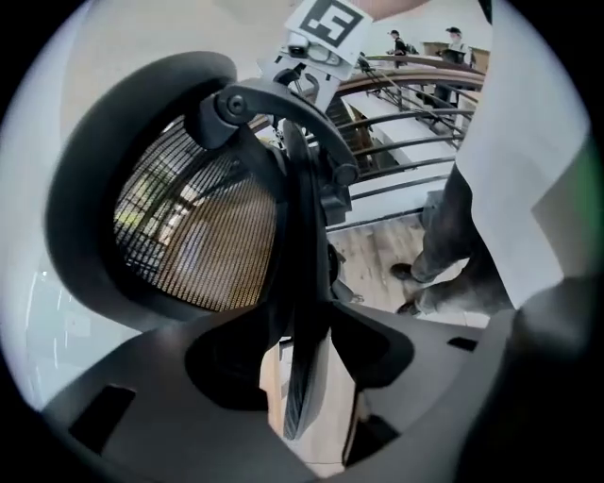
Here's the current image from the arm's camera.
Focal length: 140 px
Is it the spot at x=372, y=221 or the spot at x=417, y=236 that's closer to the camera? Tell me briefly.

The spot at x=417, y=236.

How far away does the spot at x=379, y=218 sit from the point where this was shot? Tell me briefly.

Estimated at 1.095 meters.

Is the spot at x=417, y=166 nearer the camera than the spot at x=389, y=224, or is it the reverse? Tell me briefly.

The spot at x=417, y=166 is in front.

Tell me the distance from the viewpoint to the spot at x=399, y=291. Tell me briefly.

Its depth is about 0.824 meters.

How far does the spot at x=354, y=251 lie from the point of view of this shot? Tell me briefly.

It's roughly 1.085 meters from the lens.

